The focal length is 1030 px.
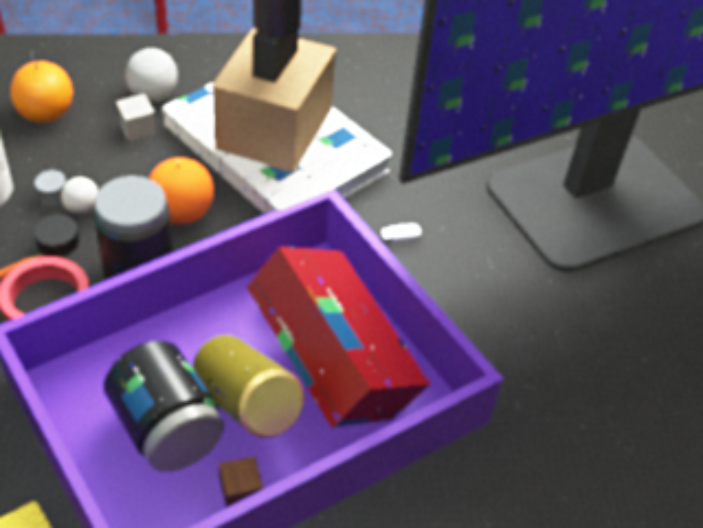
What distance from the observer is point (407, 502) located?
0.977 m

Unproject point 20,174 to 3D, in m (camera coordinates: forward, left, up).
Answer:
(1.238, 0.406, 0.109)

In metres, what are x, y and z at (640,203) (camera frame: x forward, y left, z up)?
(1.259, -0.337, 0.069)

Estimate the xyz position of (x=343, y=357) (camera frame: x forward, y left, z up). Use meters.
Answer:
(0.953, 0.009, -0.087)

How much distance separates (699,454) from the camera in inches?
40.91

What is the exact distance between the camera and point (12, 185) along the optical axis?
4.017 feet

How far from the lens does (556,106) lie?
1097mm

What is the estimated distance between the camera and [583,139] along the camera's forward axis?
120.7 centimetres

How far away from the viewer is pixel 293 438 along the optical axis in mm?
1011

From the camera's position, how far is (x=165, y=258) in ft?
3.485

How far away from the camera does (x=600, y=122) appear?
3.840 feet

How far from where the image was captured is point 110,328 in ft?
3.522
